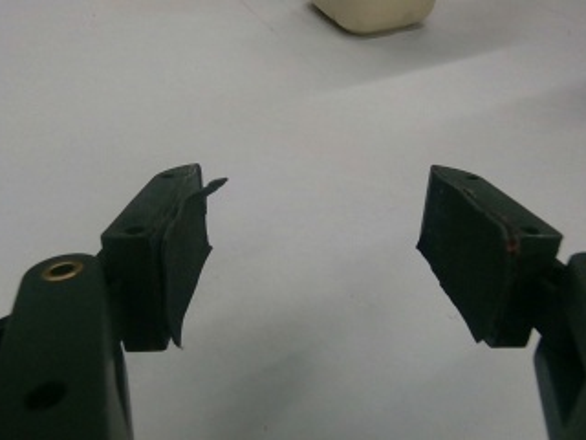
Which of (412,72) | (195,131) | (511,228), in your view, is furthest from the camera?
(412,72)

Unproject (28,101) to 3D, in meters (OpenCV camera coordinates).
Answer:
(-0.142, -0.064, 0.211)

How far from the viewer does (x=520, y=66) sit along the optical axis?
264 mm

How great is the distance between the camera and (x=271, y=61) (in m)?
0.252

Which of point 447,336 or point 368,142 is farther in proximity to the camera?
point 368,142

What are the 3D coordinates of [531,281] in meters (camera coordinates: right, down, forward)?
(0.046, 0.012, 0.076)

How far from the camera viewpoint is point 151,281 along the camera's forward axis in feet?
0.250

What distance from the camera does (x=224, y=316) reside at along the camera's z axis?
13.8 cm

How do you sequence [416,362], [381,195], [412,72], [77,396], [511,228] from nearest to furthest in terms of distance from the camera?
[77,396]
[511,228]
[416,362]
[381,195]
[412,72]

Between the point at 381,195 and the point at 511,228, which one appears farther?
the point at 381,195

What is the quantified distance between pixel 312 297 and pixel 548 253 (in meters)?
0.085

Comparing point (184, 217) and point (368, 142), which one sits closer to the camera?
point (184, 217)

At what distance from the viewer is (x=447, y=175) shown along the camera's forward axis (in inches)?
3.93

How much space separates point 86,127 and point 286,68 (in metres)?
0.121

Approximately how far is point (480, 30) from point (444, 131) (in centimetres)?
14.1

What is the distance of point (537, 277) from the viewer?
76 millimetres

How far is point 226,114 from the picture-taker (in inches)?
8.38

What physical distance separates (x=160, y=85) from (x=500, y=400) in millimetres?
222

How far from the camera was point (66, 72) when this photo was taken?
232 millimetres

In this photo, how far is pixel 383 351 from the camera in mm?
134

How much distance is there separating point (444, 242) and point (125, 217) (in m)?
0.074

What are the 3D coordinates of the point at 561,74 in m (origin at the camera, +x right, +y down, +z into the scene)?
(0.178, -0.097, 0.260)

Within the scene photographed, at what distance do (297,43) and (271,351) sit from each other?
21.5 centimetres
